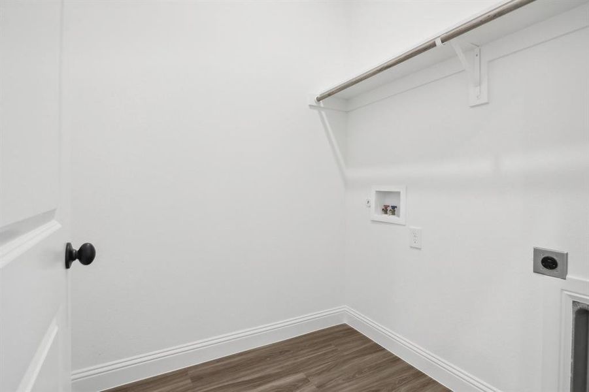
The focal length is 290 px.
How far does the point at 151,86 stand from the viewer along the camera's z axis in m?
1.61

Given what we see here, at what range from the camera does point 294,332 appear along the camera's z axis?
205cm

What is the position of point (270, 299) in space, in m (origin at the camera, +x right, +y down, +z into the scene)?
(-0.16, 0.71, 1.98)

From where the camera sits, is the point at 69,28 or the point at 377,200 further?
the point at 377,200

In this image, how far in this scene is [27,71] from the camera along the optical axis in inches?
14.5

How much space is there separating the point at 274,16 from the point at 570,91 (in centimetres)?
170

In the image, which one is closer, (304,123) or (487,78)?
(487,78)

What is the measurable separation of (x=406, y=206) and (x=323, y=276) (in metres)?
0.83

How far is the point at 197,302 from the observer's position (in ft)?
5.72

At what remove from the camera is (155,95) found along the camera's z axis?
1.62 metres

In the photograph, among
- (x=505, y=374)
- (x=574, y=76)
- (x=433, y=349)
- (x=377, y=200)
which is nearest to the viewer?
(x=574, y=76)

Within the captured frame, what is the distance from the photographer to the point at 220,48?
5.91 ft

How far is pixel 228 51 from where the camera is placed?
183 centimetres

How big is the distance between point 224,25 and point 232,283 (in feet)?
5.34

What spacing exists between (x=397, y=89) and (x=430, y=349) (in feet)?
5.12

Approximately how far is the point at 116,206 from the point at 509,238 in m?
1.93

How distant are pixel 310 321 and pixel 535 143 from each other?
1704 mm

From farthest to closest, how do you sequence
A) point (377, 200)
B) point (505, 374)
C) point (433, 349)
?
point (377, 200), point (433, 349), point (505, 374)

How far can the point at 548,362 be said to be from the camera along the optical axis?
3.80 ft

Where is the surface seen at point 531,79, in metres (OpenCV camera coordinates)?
(0.99, -0.49, 1.21)

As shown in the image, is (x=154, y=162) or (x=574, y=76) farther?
(x=154, y=162)

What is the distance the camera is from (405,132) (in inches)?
70.0

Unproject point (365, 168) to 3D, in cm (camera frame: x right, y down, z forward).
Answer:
(52, -20, 209)
